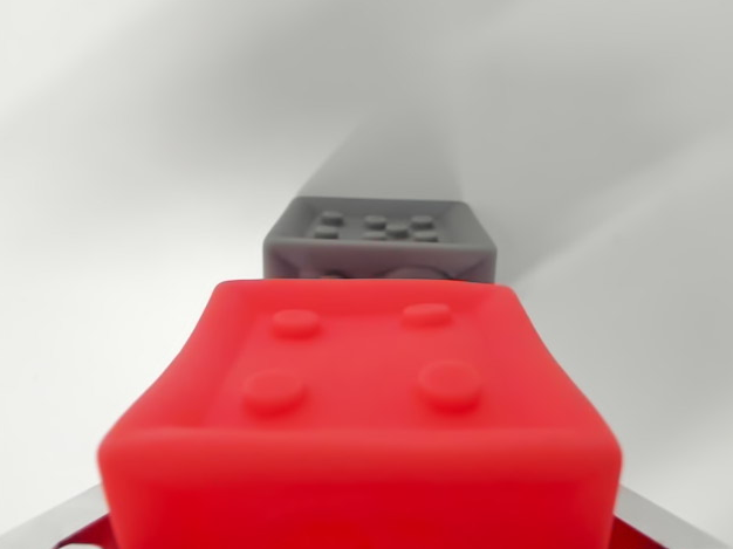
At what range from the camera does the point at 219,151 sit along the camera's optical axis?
0.179m

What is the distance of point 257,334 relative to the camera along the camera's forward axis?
3.39 inches

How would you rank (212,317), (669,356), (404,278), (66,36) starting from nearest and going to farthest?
(212,317) < (404,278) < (66,36) < (669,356)

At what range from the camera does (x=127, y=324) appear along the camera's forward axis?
19.8 cm

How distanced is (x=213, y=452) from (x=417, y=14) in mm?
141

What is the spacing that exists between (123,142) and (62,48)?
29 millimetres

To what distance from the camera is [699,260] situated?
0.186 metres

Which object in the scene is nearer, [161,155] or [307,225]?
[307,225]

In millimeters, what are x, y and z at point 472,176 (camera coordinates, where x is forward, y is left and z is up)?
(180, -32, 30)

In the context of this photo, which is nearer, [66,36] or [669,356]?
[66,36]

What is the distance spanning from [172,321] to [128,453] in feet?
0.457

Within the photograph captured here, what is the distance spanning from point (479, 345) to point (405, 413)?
2.0cm

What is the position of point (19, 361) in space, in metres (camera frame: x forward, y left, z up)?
(0.203, 0.116, -0.029)

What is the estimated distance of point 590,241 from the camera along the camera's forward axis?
0.185 m

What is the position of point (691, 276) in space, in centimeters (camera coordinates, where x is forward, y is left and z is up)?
(18.8, -10.3, -0.1)

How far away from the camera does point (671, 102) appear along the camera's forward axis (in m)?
0.172

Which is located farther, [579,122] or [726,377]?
[726,377]

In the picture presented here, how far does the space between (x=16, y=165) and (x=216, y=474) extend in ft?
0.519

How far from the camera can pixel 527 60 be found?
0.169 metres

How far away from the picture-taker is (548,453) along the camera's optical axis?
0.063 metres

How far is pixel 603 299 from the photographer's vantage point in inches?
7.52

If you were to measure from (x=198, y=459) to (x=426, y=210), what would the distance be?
12.5 cm

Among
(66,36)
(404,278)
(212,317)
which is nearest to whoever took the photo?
(212,317)
